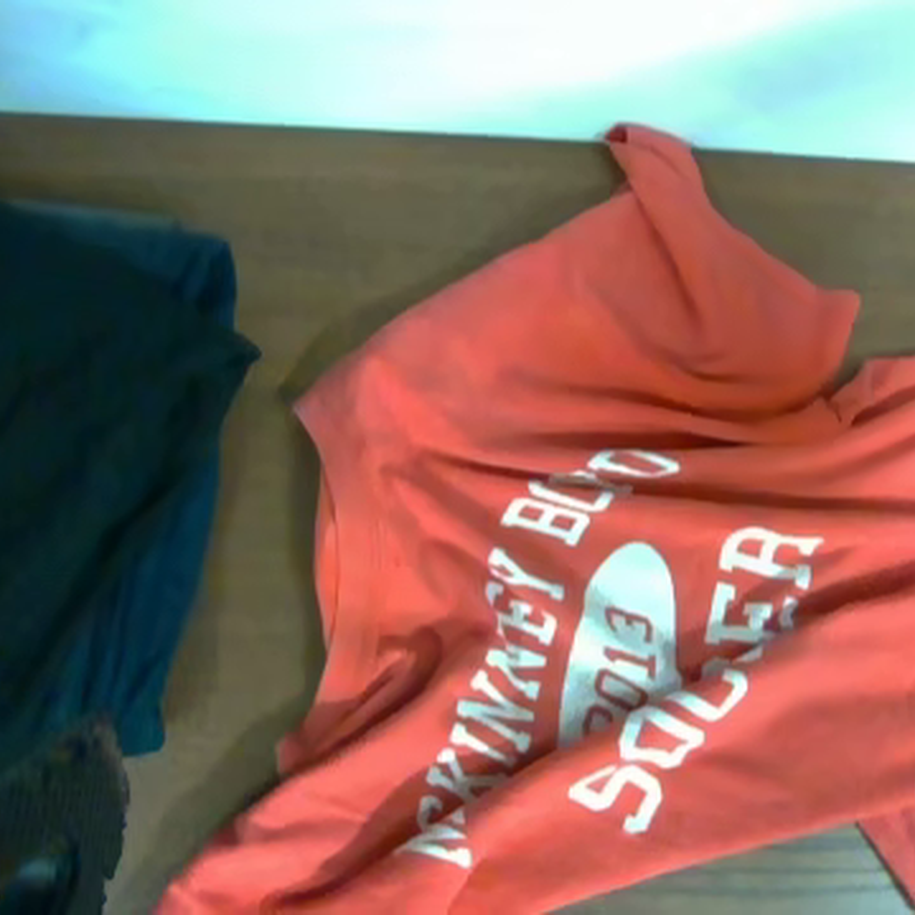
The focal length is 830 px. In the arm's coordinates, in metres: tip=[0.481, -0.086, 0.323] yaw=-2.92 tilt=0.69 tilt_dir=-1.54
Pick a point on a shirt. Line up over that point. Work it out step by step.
Shirt: at (735, 611)
Where the gripper would land: (425, 666)
Gap right in the picture ≈ 0.163 m
Gap up in the picture ≈ 0.030 m
Picture right, in the arm's axes = (cos(yaw), sin(yaw)) = (cos(-2.92), sin(-2.92)) = (-0.976, -0.220)
Picture up, in the arm's axes = (-sin(yaw), cos(yaw)) = (0.220, -0.976)
Move = gap right × picture right + gap up × picture up = 0.163 × (-0.976, -0.220) + 0.030 × (0.220, -0.976) = (-0.152, -0.065) m
Goal = tip + move = (0.481, -0.086) + (-0.152, -0.065) = (0.329, -0.151) m
Distance to move = √((-0.152)² + (-0.065)²) = 0.165 m
Lined up already (within 0.02 m)? 0.165 ≥ 0.02, so no
